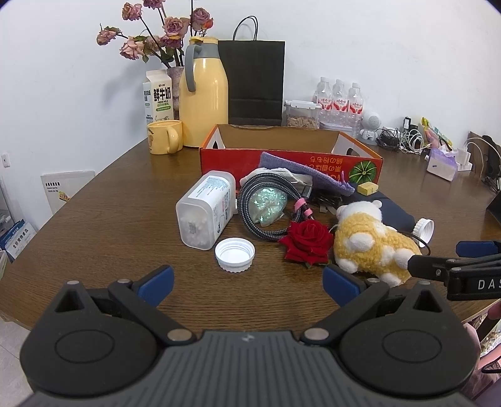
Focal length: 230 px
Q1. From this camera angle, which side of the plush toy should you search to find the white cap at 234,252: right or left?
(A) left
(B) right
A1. A

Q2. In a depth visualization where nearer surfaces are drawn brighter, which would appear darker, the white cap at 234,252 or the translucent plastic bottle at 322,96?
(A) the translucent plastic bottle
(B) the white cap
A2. A

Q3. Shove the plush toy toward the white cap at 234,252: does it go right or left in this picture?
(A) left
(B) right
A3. A

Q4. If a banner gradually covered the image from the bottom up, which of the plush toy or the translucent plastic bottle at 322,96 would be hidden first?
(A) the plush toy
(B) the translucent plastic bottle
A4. A

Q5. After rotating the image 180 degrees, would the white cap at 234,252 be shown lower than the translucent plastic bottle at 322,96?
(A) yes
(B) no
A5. B

